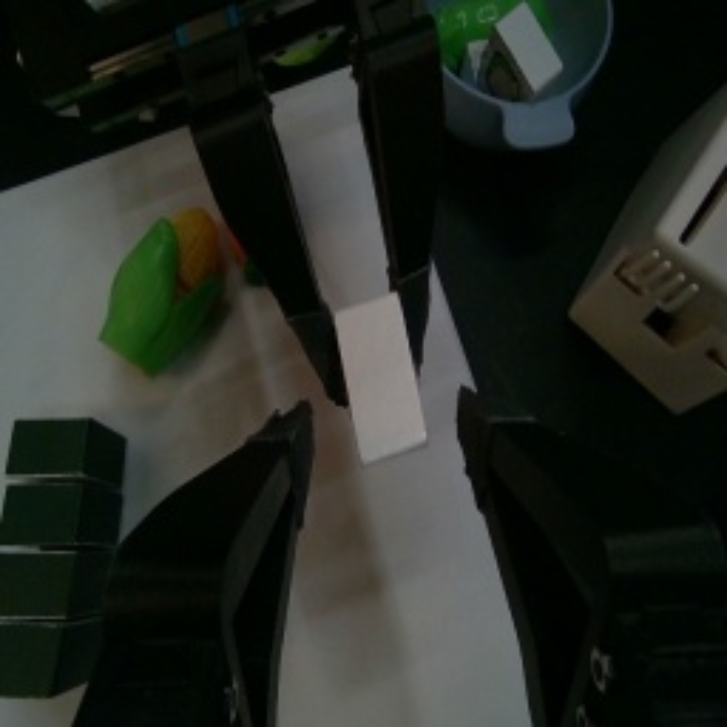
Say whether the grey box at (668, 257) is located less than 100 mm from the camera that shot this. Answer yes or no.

no

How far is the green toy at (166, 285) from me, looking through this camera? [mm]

214 mm

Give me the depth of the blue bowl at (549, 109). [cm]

23.3 cm

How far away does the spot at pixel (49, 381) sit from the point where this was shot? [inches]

9.4 in

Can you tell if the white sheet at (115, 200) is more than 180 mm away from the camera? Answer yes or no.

yes

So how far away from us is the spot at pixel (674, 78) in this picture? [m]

0.305 m

